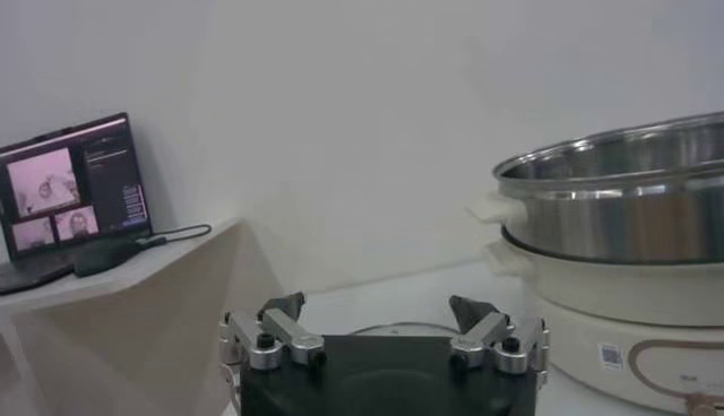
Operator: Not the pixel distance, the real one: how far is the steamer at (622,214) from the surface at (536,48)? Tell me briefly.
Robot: approx 19 in
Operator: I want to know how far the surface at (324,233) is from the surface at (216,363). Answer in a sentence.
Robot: It's about 16 in.
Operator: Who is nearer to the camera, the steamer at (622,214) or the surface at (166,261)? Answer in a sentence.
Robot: The steamer at (622,214) is nearer.
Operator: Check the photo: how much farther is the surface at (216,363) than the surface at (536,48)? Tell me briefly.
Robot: Approximately 8 in.
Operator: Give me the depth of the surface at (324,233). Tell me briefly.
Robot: Depth: 30 in.
